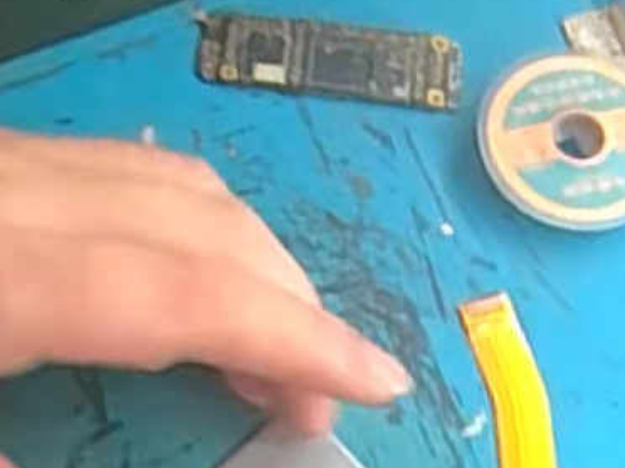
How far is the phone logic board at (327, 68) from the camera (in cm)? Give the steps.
Endpoints: (195, 45), (460, 79)
Real span ≈ 6.6 cm
Span in the image = √((460 - 195)² + (79 - 45)²) = 267 px
Focal length ≈ 1230 px
Depth = focal length · real span / span in the image = 1230 · 6.6 / 267 = 30.4 cm
